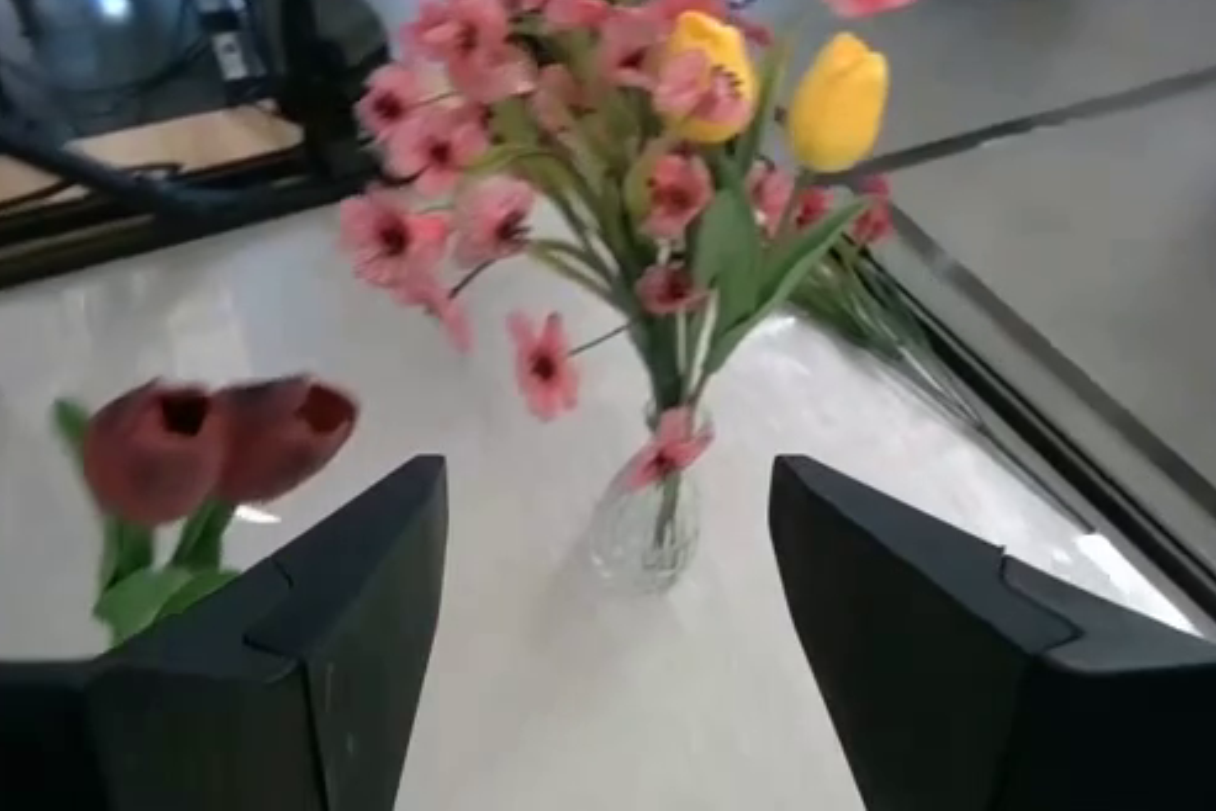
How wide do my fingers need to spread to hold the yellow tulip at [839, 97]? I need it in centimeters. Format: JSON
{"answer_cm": 3.4}
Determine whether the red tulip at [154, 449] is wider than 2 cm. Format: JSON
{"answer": true}
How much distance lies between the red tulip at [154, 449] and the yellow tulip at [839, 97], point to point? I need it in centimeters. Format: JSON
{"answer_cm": 25.0}
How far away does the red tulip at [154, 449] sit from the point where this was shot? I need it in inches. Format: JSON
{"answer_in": 7.1}
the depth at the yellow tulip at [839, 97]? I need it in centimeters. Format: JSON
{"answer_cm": 28.9}
